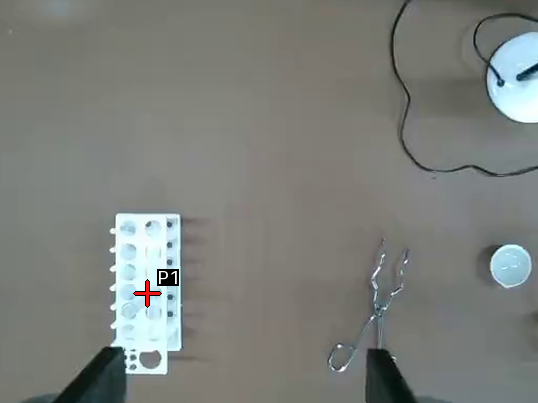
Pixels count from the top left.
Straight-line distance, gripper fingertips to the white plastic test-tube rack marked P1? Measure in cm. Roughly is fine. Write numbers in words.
Forty-four centimetres
